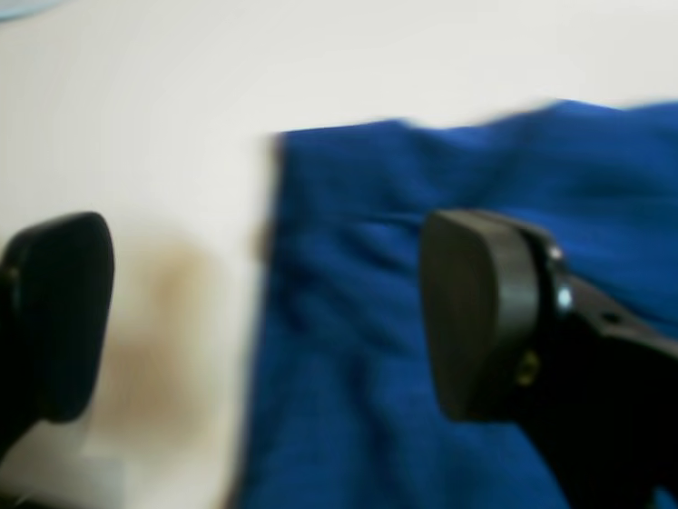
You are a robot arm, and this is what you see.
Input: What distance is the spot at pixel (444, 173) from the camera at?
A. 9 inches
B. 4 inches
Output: A
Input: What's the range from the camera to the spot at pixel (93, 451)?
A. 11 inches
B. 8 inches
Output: B
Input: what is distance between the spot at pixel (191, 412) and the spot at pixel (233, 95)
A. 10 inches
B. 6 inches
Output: B
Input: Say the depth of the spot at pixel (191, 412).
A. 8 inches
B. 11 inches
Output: A
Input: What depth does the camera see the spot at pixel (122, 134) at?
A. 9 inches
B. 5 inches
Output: A
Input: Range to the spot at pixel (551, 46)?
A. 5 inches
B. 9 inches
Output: B
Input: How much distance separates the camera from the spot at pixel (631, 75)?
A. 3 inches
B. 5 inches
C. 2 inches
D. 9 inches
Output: D
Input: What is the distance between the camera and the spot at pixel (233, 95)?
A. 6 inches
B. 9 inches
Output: B
